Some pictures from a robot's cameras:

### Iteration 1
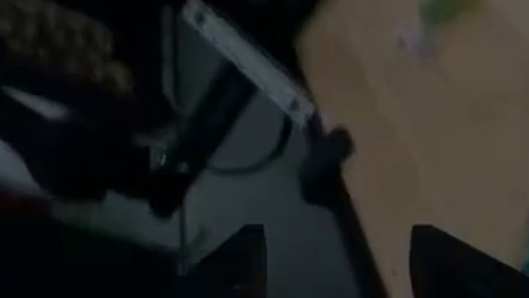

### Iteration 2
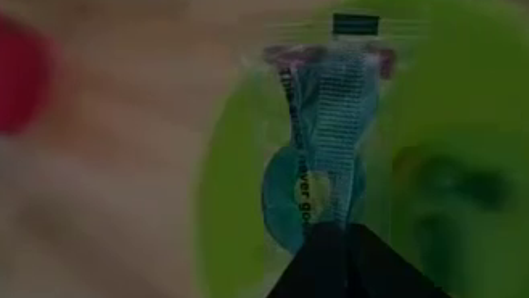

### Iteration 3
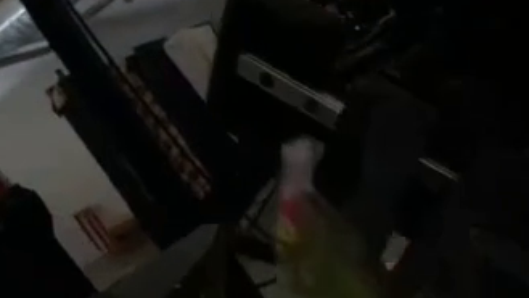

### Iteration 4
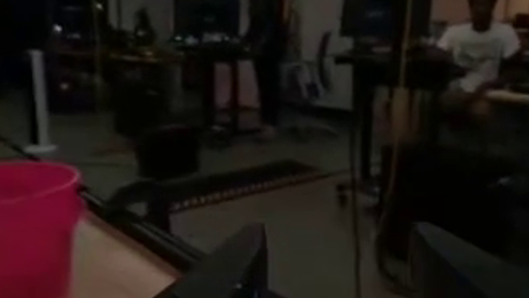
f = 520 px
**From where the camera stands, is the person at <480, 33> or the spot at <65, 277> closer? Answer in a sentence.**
The person at <480, 33> and the spot at <65, 277> differ in depth, and the closer of them is the spot at <65, 277>.

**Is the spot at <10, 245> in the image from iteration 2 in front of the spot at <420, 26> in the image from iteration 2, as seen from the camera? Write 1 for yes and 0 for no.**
0

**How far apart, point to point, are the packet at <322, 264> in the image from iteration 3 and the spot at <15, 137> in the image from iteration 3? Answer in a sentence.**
A straight line from the packet at <322, 264> in the image from iteration 3 to the spot at <15, 137> in the image from iteration 3 would be 554.9cm long.

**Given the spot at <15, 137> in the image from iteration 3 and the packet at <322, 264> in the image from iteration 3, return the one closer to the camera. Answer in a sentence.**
Measured from the camera, the closer of the spot at <15, 137> in the image from iteration 3 and the packet at <322, 264> in the image from iteration 3 is the packet at <322, 264> in the image from iteration 3.

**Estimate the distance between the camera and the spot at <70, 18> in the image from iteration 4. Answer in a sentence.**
Looking through the camera, the spot at <70, 18> in the image from iteration 4 is about 499.2cm away.

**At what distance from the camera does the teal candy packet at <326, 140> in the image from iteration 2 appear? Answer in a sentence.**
The distance between the lens and the teal candy packet at <326, 140> in the image from iteration 2 is 11.7cm.

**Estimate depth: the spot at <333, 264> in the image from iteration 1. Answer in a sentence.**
The picture puts the spot at <333, 264> in the image from iteration 1 at a depth of 35.4cm.

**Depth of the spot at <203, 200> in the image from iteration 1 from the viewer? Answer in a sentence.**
The depth of the spot at <203, 200> in the image from iteration 1 is 58.3cm.

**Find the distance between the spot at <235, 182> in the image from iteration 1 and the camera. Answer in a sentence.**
Seen from the camera, the spot at <235, 182> in the image from iteration 1 lies at a depth of 52.8cm.

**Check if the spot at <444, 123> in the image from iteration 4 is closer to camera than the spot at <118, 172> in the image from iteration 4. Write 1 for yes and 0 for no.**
1

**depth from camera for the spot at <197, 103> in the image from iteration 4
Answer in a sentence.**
Seen from the camera, the spot at <197, 103> in the image from iteration 4 lies at a depth of 503.9cm.

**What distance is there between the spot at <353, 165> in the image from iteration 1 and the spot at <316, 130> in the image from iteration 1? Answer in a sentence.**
As the crow flies, the spot at <353, 165> in the image from iteration 1 to the spot at <316, 130> in the image from iteration 1 is 6.5cm.

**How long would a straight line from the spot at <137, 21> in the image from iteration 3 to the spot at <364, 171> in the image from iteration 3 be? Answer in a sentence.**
The spot at <137, 21> in the image from iteration 3 and the spot at <364, 171> in the image from iteration 3 sit about 571.9cm from each other.

